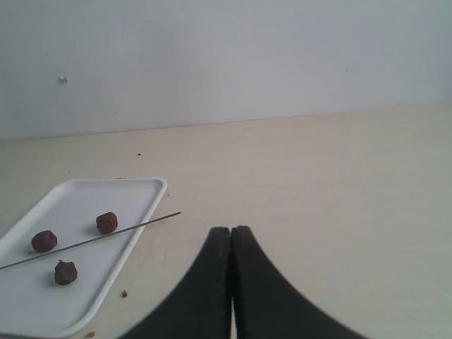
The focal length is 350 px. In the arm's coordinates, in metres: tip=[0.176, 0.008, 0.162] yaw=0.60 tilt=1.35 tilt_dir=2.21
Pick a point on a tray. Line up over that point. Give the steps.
Tray: at (38, 307)
Going straight down, the gripper lands: below the picture
Gap right in the picture ~ -0.218 m
Gap up in the picture ~ 0.133 m
Picture right, in the arm's axes = (cos(yaw), sin(yaw)) = (cos(0.60), sin(0.60)) = (0.825, 0.565)
Picture up, in the arm's axes = (-sin(yaw), cos(yaw)) = (-0.565, 0.825)
Move = gap right * picture right + gap up * picture up = -0.218 * (0.825, 0.565) + 0.133 * (-0.565, 0.825) = (-0.255, -0.013) m
Target = tip + move = (0.176, 0.008) + (-0.255, -0.013) = (-0.079, -0.005) m
Length of the move = sqrt((-0.255)**2 + (-0.013)**2) = 0.255 m
Lined up before the move (within 0.02 m)? 0.255 >= 0.02, so no
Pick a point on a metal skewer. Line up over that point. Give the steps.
Metal skewer: at (173, 215)
Going straight down, the gripper lands: below the picture
Gap right in the picture ~ -0.096 m
Gap up in the picture ~ 0.263 m
Picture right, in the arm's axes = (cos(yaw), sin(yaw)) = (cos(0.60), sin(0.60)) = (0.825, 0.565)
Picture up, in the arm's axes = (-sin(yaw), cos(yaw)) = (-0.565, 0.825)
Move = gap right * picture right + gap up * picture up = -0.096 * (0.825, 0.565) + 0.263 * (-0.565, 0.825) = (-0.228, 0.163) m
Target = tip + move = (0.176, 0.008) + (-0.228, 0.163) = (-0.052, 0.171) m
Length of the move = sqrt((-0.228)**2 + 0.163**2) = 0.280 m
Lined up before the move (within 0.02 m)? 0.280 >= 0.02, so no
